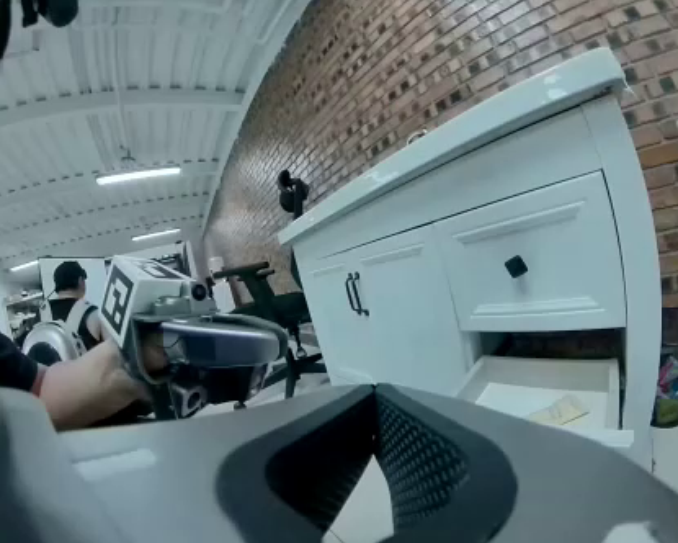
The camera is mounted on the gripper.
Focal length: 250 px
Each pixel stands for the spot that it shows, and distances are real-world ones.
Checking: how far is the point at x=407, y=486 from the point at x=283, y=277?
232.7 cm.
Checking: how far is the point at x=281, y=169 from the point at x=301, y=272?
131.8 cm.
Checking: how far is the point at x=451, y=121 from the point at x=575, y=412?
50.4 cm.
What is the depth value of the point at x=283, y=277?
233.2 cm.
